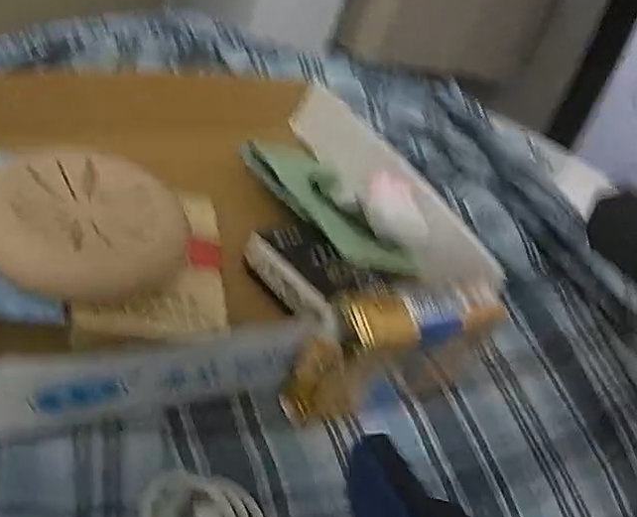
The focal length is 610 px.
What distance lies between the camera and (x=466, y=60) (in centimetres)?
178.1

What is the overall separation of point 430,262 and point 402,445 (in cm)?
11.1

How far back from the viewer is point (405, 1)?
4.864 ft

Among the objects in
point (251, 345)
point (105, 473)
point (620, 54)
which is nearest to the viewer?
point (105, 473)

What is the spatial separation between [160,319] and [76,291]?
0.104ft

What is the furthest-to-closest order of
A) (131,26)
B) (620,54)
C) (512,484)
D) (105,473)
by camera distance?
(620,54), (131,26), (512,484), (105,473)

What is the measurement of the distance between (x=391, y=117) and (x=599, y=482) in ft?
0.945

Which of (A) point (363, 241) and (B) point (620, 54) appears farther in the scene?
(B) point (620, 54)

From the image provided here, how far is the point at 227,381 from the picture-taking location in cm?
21.3

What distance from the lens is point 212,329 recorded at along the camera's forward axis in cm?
21.1

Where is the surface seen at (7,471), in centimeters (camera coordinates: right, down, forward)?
(-9.5, 6.8, 16.5)

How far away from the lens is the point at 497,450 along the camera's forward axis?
0.257 m

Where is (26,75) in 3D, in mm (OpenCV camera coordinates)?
(-143, -95, 272)

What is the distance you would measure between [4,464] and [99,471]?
0.103ft

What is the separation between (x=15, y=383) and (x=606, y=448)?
280 mm

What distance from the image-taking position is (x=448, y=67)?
1772 mm

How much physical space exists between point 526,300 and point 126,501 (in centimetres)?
25.6

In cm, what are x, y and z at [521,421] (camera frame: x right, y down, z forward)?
(10.1, 7.5, 27.7)

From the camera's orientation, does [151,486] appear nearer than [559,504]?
Yes

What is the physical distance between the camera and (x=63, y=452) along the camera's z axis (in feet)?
0.588

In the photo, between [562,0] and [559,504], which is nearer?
[559,504]

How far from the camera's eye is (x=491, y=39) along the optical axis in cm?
175.1

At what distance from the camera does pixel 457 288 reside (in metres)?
0.235
